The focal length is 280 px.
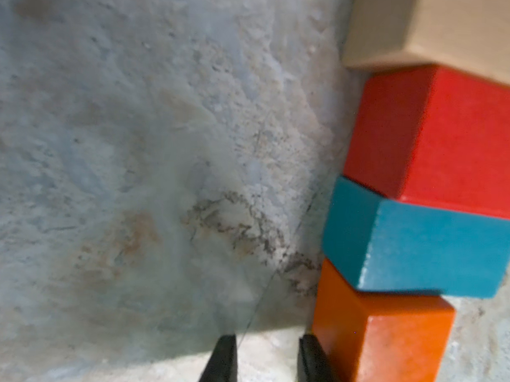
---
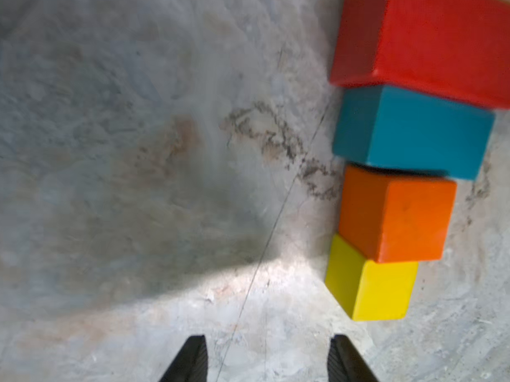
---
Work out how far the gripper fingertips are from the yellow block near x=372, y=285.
4.6 cm.
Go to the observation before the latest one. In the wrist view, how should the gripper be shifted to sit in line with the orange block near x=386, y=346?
3.3 cm to the right / 1.8 cm up.
